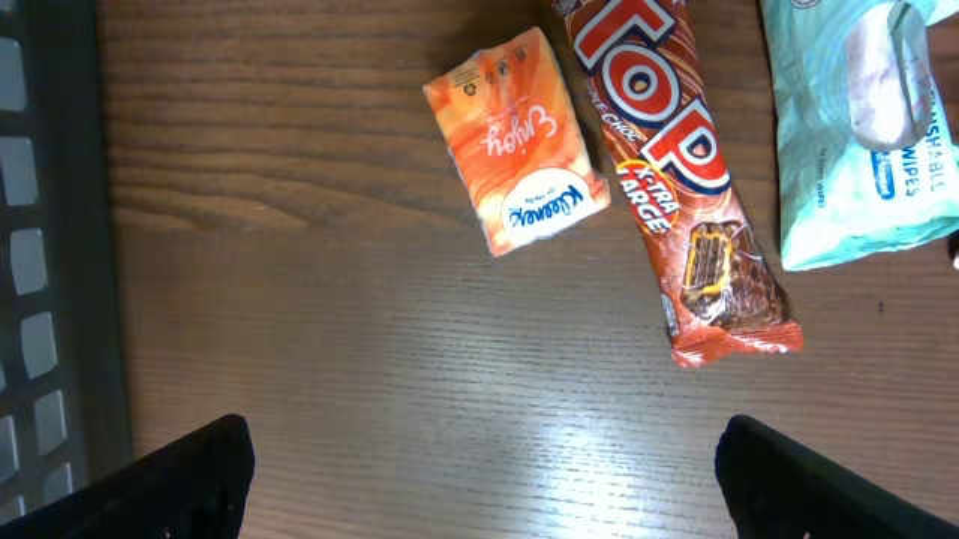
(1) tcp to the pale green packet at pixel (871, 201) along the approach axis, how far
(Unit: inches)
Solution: 3.5 inches
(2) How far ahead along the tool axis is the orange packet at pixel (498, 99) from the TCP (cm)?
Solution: 12.2 centimetres
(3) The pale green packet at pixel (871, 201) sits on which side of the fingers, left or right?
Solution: right
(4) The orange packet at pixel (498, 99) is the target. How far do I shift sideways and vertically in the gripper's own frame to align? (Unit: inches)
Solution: 0.2 inches to the right and 1.9 inches up
